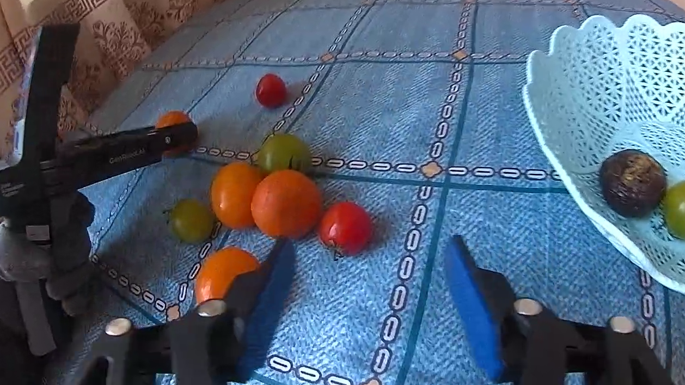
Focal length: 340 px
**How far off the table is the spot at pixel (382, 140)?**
0 cm

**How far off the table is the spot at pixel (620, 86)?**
2 cm

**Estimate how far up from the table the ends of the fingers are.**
4 cm

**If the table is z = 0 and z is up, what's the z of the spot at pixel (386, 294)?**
0 cm

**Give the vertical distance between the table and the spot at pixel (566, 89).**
3 cm

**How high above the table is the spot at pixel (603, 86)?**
2 cm

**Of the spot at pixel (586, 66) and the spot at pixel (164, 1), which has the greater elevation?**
The spot at pixel (164, 1)

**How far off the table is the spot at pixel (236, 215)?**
2 cm

